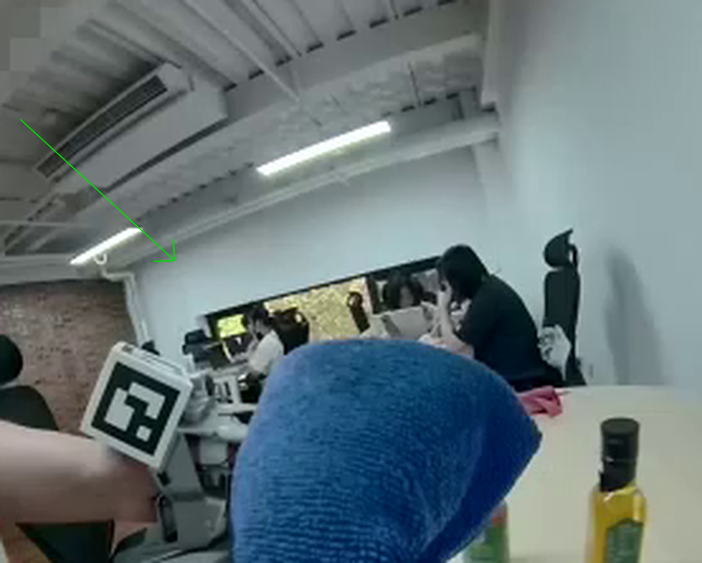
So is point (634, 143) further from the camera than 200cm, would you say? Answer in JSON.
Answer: {"estimate": false}
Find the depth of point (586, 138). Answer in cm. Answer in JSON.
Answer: {"estimate_cm": 157}
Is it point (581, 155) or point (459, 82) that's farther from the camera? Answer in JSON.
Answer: {"estimate": "point (459, 82)"}
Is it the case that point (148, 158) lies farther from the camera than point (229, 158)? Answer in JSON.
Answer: {"estimate": false}
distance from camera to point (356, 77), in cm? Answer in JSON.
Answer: {"estimate_cm": 279}
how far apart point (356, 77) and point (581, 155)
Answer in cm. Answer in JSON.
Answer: {"estimate_cm": 174}
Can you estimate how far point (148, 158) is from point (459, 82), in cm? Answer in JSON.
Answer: {"estimate_cm": 292}
